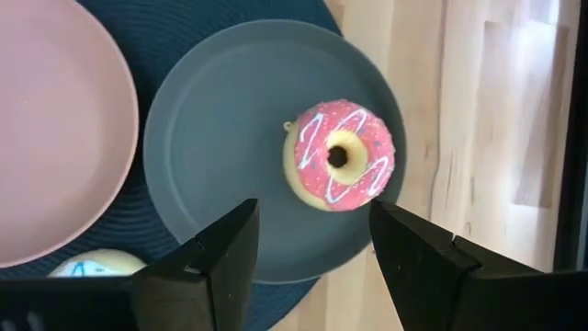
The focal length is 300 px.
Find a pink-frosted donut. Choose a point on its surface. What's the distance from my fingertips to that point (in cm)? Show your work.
Where the fingertips would meet: pixel (321, 216), depth ≈ 10.9 cm
Pink-frosted donut: pixel (337, 145), depth ≈ 22.4 cm
Ahead = object depth - fingertip depth = 22.4 - 10.9 = 11.5 cm
Right of the fingertips ≈ 2.3 cm
Down from the fingertips ≈ -3.3 cm
Straight-line distance = sqrt(ahead^2 + right^2 + down^2) = sqrt(11.5^2 + 2.3^2 + (-3.3)^2) = 12.2 cm
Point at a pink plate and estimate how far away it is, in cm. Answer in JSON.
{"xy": [68, 97], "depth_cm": 21.7}
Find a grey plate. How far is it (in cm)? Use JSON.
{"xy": [272, 67], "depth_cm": 23.8}
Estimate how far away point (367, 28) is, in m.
0.25
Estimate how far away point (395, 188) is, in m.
0.23
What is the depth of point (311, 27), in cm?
22.7
